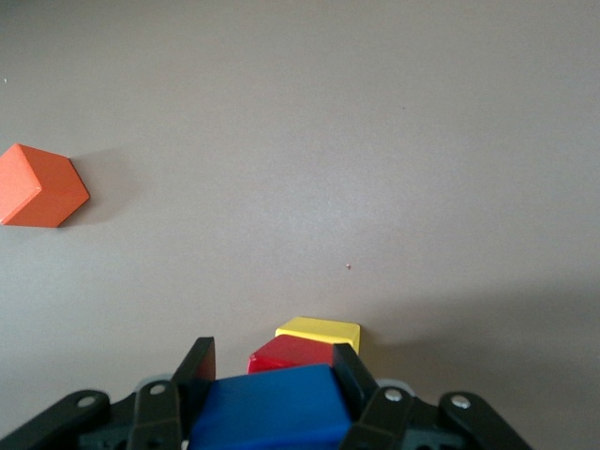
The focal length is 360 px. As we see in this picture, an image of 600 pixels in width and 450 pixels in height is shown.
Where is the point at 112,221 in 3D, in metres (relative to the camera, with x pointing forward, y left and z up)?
(0.326, 0.171, 0.004)

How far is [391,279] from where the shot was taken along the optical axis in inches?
10.28

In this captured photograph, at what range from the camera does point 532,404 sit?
0.23m

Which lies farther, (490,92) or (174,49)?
(174,49)

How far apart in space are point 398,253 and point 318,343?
0.312 feet

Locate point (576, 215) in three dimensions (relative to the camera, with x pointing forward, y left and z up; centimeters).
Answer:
(23.4, -17.8, 0.7)

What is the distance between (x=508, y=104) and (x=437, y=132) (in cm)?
5.0

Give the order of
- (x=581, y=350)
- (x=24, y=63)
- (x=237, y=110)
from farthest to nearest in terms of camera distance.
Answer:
(x=24, y=63) → (x=237, y=110) → (x=581, y=350)

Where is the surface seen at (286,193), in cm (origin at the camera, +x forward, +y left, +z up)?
(28.6, 1.3, 2.6)

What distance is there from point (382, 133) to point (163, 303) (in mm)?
226

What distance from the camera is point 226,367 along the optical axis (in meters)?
0.29

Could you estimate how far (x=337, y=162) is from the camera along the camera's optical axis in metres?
0.28

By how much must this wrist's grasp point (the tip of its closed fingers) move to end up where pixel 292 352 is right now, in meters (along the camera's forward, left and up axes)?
(0.016, -0.006, -0.003)

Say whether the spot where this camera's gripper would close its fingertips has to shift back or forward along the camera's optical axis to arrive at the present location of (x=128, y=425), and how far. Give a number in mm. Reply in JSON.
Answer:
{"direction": "back", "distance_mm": 59}

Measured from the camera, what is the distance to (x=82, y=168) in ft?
1.11

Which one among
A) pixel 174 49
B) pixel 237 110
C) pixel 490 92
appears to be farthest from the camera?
pixel 174 49

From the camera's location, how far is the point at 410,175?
26.3cm

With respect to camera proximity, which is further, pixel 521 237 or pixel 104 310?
pixel 104 310

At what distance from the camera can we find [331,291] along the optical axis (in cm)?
27.2

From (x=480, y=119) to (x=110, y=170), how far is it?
0.31 m

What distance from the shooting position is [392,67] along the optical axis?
27.1 cm

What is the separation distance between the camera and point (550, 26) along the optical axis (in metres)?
0.24

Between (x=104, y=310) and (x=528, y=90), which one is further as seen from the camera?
(x=104, y=310)

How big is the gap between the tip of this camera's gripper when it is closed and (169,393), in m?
0.06

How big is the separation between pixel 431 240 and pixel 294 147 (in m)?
0.12

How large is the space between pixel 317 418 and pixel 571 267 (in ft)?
0.69

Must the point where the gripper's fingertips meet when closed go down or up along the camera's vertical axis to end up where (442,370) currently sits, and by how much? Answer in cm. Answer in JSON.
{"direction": "down", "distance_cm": 4.0}
